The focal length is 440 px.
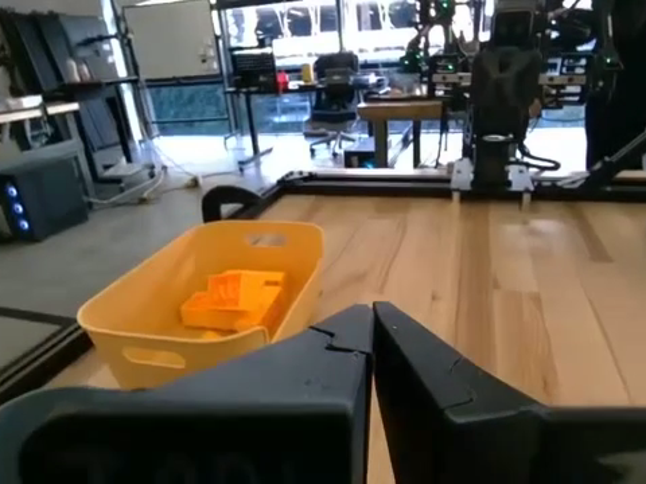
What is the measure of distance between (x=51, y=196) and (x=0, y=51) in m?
1.238

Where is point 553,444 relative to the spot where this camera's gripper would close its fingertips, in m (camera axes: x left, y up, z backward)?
(-0.007, 0.004, 0.075)

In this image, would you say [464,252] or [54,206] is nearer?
[464,252]

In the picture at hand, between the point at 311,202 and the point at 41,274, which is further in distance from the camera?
the point at 41,274

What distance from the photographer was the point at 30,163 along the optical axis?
9.817 ft

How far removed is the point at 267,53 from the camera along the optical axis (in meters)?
4.089

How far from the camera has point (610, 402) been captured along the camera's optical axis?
29.9 centimetres

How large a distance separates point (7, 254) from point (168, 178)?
1.481 metres

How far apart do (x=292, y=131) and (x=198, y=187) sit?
4.438 feet

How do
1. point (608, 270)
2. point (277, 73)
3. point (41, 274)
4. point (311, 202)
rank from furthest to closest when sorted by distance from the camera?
point (277, 73)
point (41, 274)
point (311, 202)
point (608, 270)

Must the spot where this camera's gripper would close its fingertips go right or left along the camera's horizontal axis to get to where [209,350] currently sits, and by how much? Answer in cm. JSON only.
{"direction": "left", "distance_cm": 8.5}

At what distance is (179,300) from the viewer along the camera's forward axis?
411 mm

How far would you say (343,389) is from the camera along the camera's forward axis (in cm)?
6.2

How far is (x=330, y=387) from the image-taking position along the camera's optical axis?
6.3 centimetres

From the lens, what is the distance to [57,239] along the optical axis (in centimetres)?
299.3

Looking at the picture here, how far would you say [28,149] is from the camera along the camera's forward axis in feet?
11.096

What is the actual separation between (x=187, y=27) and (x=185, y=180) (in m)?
1.901

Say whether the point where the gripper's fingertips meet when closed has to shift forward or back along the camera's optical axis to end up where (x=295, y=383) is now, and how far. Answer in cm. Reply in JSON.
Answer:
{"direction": "back", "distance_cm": 4.7}

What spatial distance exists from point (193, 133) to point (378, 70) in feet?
7.806

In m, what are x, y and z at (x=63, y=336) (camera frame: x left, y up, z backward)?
(0.235, -0.086, -0.394)

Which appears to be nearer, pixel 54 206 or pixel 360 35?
pixel 54 206

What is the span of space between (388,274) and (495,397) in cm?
44.1

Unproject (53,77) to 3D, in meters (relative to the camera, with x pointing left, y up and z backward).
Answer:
(2.163, 1.321, -3.501)

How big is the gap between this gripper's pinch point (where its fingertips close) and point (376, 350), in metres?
0.021

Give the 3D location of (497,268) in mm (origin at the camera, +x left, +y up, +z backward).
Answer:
(-198, -30, -491)

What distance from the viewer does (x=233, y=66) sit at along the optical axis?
4.212m

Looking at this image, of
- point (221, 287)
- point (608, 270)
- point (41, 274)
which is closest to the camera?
point (221, 287)
